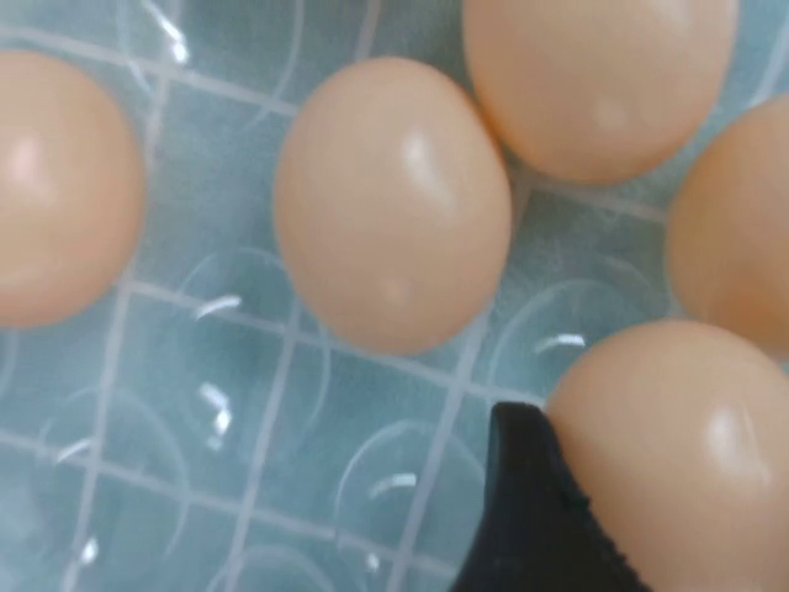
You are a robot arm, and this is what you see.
I'm about to grab the egg at pixel x=392, y=206. How wide is it (centimeters)?
=> 4.0
The egg at pixel x=392, y=206 — depth (centimeters)?
=> 11.5
